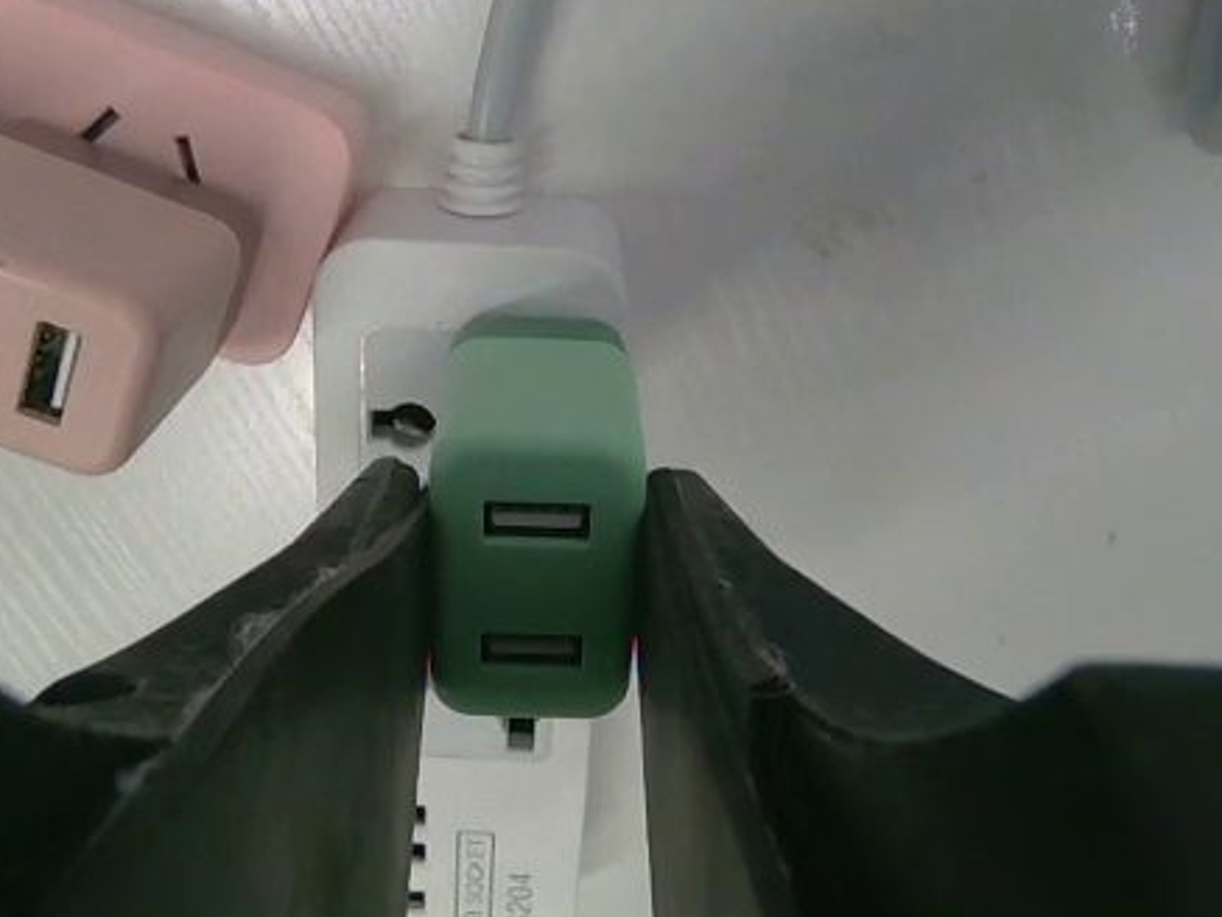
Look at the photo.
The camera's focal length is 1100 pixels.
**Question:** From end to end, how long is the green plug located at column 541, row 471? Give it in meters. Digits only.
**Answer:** 0.056

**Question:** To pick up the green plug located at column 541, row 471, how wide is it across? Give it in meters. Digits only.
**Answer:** 0.025

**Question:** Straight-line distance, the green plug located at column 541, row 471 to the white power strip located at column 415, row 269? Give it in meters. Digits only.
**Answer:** 0.048

